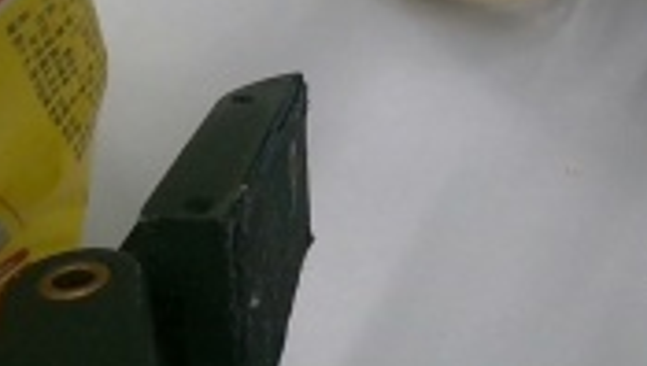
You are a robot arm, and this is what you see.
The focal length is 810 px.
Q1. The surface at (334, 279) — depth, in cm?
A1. approximately 20.3 centimeters

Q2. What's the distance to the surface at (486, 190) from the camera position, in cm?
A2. approximately 22.0 centimeters

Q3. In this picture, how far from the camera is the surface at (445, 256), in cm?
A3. approximately 21.1 centimeters

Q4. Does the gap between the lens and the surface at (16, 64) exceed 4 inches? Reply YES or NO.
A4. YES

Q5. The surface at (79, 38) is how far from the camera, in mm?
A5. approximately 133 millimeters

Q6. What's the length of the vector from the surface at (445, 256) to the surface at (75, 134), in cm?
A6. approximately 10.3 centimeters

